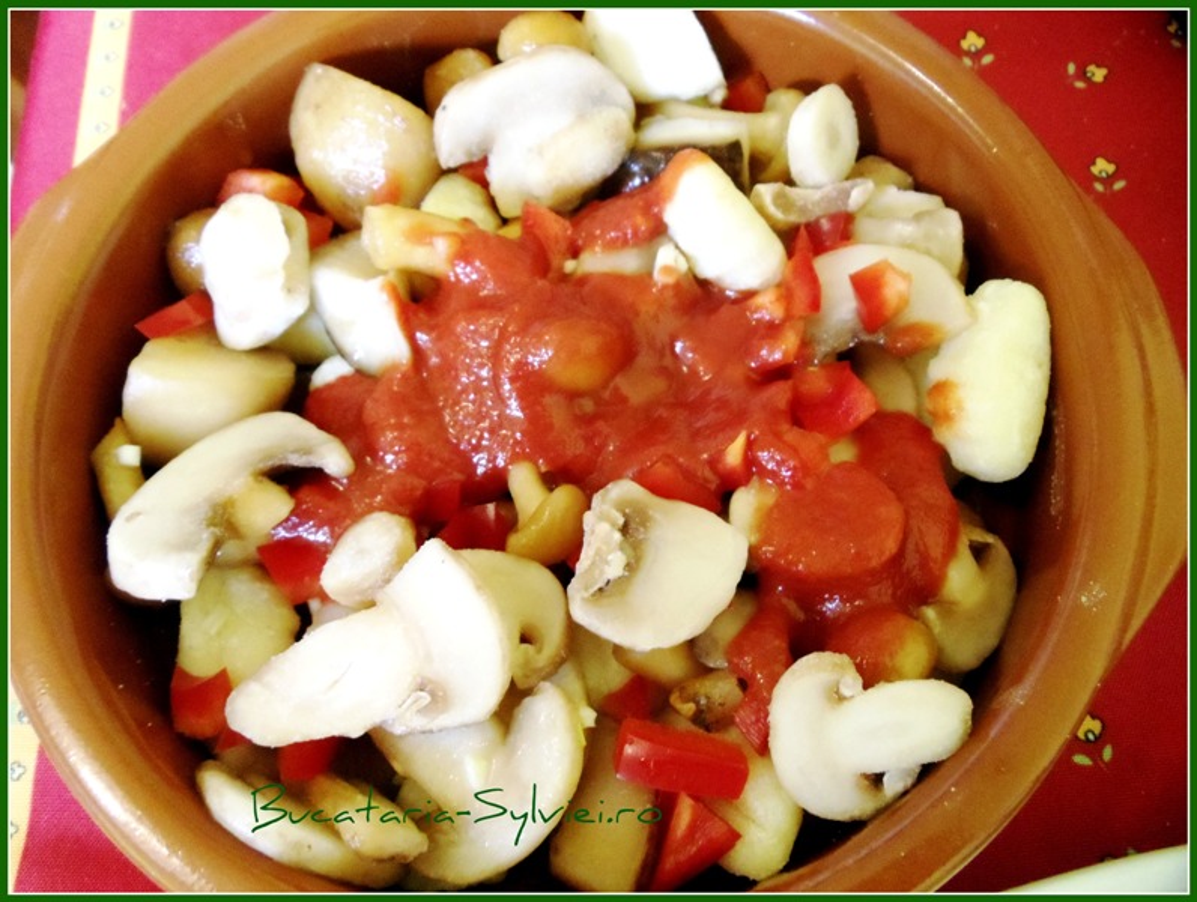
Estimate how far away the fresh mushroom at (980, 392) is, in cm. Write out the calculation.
Edges: (1007, 278), (978, 481)
Real size ≈ 4.5 cm
Size in the image = √((1007 − 978)² + (481 − 278)²) = 205 px
Focal length ≈ 1520 px
Distance from the camera = focal length × real size ÷ size in the image = 1520 × 4.5 ÷ 205 = 33.4 cm
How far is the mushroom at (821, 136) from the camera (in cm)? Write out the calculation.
Edges: (821, 85), (821, 187)
Real size ≈ 2.4 cm
Size in the image = 187 − 85 = 102 px
Distance from the camera = focal length × real size ÷ size in the image = 1520 × 2.4 ÷ 102 = 35.8 cm
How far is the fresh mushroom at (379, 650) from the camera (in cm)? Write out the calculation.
Edges: (241, 737), (467, 567)
Real size ≈ 6.0 cm
Size in the image = √((467 − 241)² + (737 − 567)²) = 283 px
Distance from the camera = focal length × real size ÷ size in the image = 1520 × 6.0 ÷ 283 = 32.2 cm
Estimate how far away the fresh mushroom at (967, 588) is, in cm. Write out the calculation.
Edges: (1002, 541), (937, 669)
Real size ≈ 3.1 cm
Size in the image = √((1002 − 937)² + (669 − 541)²) = 144 px
Distance from the camera = focal length × real size ÷ size in the image = 1520 × 3.1 ÷ 144 = 32.7 cm
